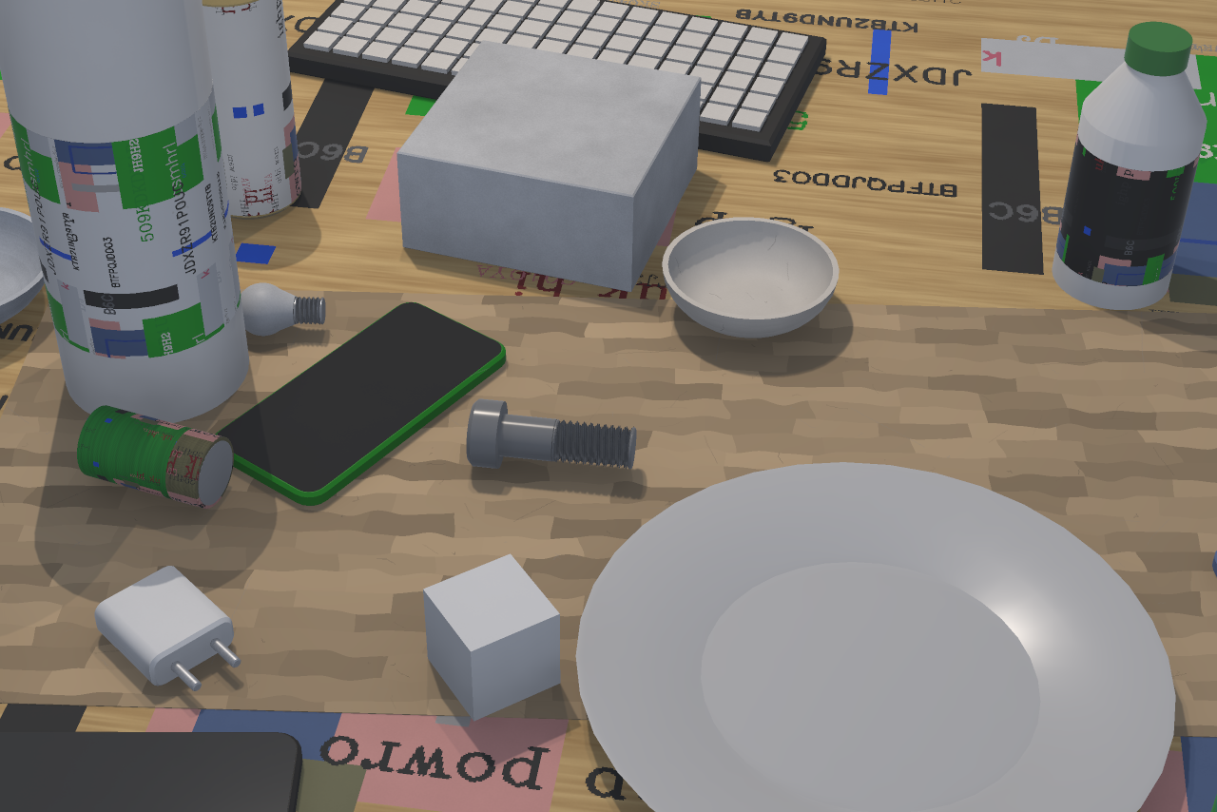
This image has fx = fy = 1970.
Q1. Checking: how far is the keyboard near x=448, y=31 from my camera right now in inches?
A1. 47.1

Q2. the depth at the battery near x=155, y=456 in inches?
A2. 34.1

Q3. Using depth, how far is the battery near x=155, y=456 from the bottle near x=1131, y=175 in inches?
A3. 18.9

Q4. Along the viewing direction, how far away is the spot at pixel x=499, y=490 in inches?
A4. 35.2

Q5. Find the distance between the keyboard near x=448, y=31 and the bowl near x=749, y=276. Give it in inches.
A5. 11.5

